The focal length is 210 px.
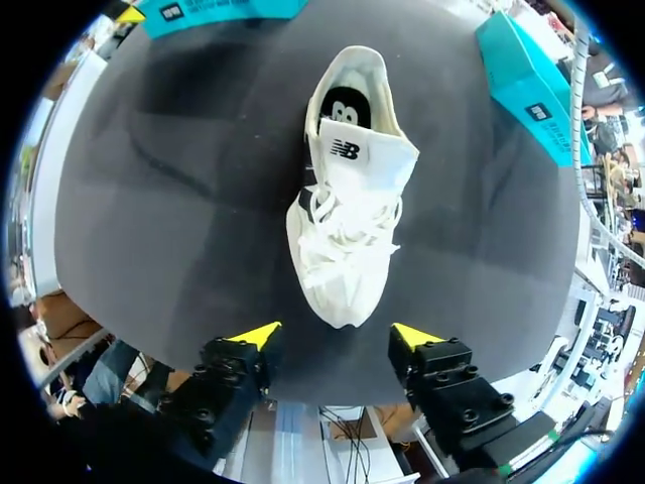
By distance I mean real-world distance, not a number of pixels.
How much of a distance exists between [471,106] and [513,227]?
9.56 inches

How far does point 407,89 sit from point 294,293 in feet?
1.120

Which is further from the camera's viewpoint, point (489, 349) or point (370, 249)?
point (489, 349)

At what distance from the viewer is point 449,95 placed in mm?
255

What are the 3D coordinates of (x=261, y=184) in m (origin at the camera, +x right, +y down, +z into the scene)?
(-0.091, -0.077, 0.236)

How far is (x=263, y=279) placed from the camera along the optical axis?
25.1cm

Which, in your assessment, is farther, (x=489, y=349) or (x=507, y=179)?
(x=489, y=349)

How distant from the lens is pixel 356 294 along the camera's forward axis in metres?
0.199

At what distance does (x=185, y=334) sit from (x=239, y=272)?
0.145 m

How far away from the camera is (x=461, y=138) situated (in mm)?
267

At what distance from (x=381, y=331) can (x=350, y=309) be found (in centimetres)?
11.1

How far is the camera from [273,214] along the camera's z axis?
0.243m

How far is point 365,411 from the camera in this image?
3.267ft

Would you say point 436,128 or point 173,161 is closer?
point 173,161

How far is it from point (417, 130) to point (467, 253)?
20.2 cm

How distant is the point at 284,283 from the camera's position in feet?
0.837

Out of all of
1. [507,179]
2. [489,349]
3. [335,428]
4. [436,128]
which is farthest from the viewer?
[335,428]

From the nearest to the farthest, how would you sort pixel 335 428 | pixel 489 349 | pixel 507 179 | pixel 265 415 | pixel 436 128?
pixel 436 128 → pixel 507 179 → pixel 489 349 → pixel 265 415 → pixel 335 428

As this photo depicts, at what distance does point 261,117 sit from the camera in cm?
22.4

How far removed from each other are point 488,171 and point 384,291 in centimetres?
27.5

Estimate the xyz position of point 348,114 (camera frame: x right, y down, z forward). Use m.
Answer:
(0.012, -0.144, 0.197)

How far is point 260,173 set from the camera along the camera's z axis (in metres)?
0.234

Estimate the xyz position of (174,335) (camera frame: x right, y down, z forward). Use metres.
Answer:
(-0.253, 0.136, 0.238)
